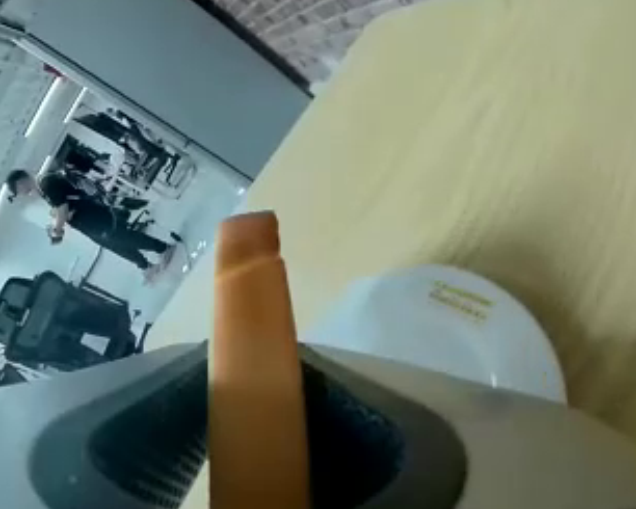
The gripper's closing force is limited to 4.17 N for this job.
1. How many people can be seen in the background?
There is one person in the background.
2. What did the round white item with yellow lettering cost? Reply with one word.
Unknown
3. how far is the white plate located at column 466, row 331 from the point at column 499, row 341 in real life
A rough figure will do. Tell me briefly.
Around 17 mm, point to point.
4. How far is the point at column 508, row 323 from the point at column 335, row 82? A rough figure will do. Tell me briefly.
Somewhere around 370 mm.
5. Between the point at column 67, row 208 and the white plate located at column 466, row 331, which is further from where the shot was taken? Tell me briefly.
My answer is the point at column 67, row 208.
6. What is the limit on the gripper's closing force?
4.17 N
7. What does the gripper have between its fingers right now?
It has a long orange-brown object between its fingers.
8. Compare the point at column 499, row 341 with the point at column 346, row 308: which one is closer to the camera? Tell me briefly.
The point at column 499, row 341 is the nearer one.
